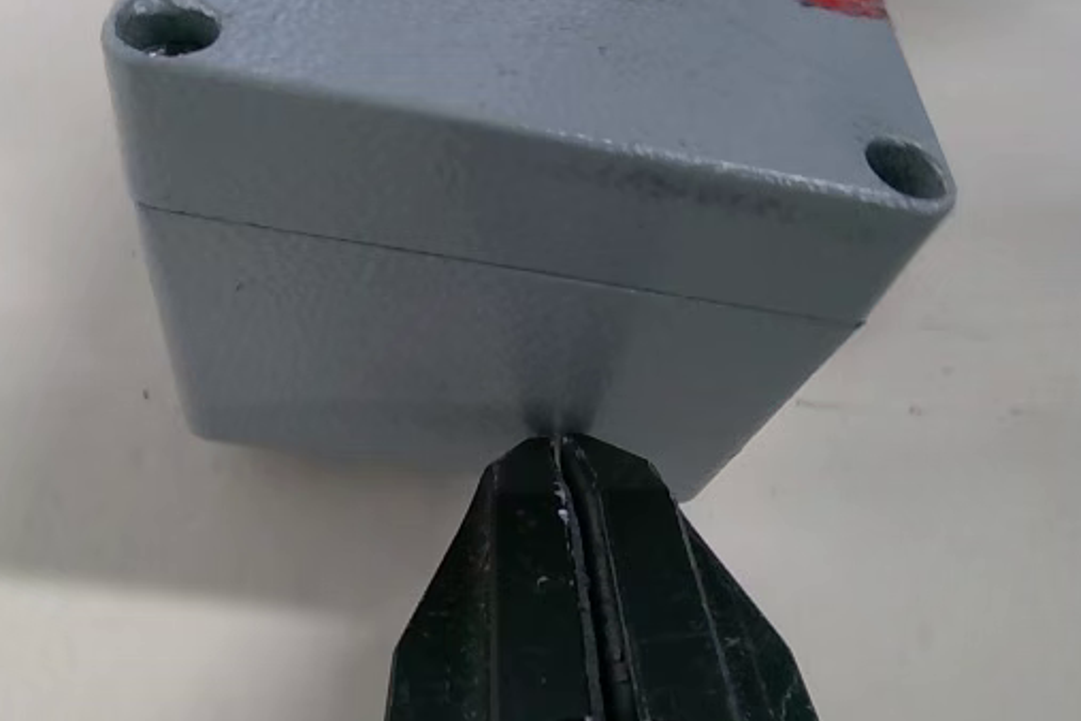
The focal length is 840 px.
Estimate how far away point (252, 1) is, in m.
0.062
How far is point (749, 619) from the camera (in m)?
0.065
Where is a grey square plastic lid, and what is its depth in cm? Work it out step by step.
Location: (578, 84)
Edges: (116, 103), (920, 103)
Size in pixels = 920 - 116 = 804 px
Real size ~ 6.5 cm
Depth = focal length * real size / size in pixels = 840 * 6.5 / 804 = 6.8 cm
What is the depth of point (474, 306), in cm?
7.4
